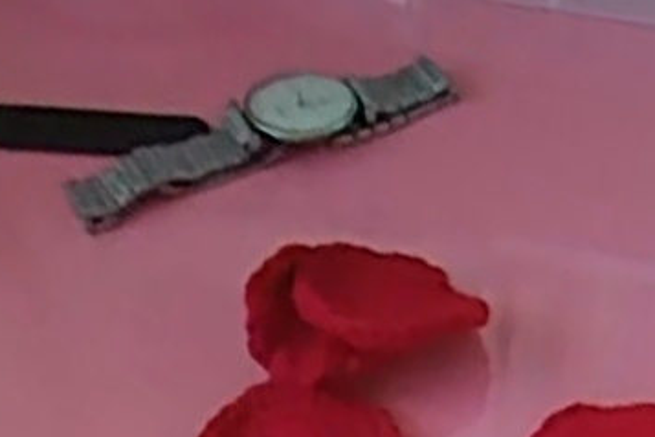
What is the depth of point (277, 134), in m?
0.399
